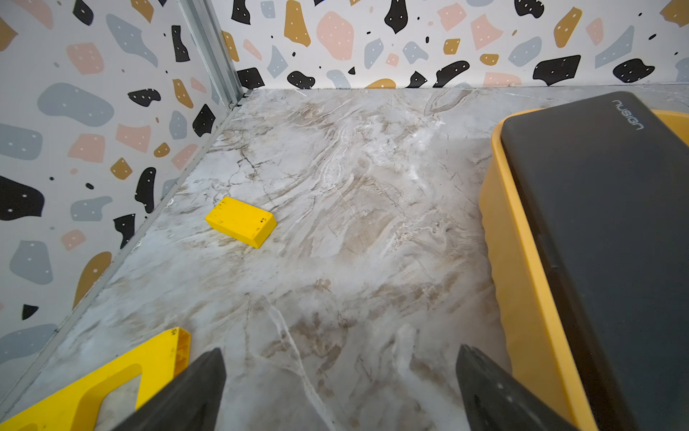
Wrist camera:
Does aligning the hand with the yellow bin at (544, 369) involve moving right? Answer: yes
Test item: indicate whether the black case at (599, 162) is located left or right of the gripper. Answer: right
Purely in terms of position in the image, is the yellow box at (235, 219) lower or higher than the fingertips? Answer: higher
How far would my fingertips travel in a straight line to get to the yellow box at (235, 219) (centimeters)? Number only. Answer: 17.3
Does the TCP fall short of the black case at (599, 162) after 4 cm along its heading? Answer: yes
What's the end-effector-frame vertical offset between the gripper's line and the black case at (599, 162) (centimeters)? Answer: 5.7 up
